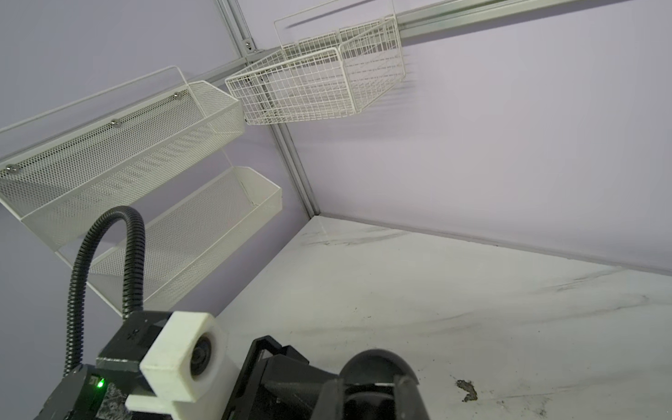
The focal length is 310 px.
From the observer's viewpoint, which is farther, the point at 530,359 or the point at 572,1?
the point at 530,359

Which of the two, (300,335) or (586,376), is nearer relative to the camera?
(586,376)

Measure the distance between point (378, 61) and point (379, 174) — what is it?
9.15 inches

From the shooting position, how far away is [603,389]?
1.104ft

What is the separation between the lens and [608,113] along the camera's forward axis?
379 millimetres

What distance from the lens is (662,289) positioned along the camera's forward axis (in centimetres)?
39.6

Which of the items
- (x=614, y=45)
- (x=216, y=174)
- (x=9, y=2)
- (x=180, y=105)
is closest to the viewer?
(x=614, y=45)

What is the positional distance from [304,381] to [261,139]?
0.682m

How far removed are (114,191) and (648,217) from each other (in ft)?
2.512

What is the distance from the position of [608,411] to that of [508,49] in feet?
1.455

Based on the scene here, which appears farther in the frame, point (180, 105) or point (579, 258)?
point (180, 105)

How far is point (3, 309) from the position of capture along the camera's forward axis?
0.499 m

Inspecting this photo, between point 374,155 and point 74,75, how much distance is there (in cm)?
51.9

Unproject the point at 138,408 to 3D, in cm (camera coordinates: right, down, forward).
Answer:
(-9.8, 9.4, 16.2)

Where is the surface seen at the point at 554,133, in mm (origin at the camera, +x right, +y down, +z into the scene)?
(326, -106, 432)

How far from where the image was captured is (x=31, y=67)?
495mm

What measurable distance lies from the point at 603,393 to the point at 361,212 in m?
0.575

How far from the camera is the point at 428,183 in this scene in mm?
627

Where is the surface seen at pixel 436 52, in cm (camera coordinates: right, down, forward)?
(16.1, -23.0, 47.8)

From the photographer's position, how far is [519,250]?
0.548m

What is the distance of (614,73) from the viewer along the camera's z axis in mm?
356

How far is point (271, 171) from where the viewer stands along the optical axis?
0.824 metres

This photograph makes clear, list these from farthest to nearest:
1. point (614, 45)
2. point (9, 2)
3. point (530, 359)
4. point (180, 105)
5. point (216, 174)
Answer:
point (216, 174) → point (180, 105) → point (9, 2) → point (530, 359) → point (614, 45)
